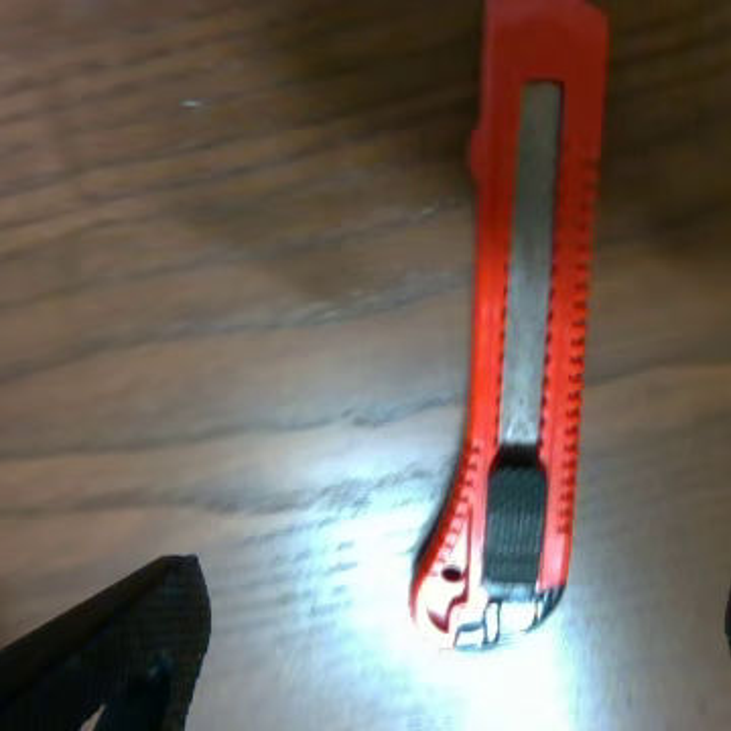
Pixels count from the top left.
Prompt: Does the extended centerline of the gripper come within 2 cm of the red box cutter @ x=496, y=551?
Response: no

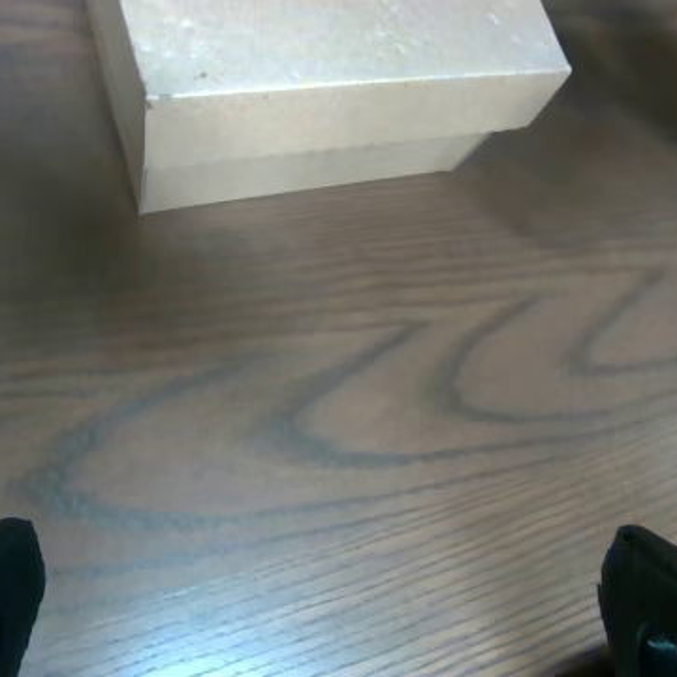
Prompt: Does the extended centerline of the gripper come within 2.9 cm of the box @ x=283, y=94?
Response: no

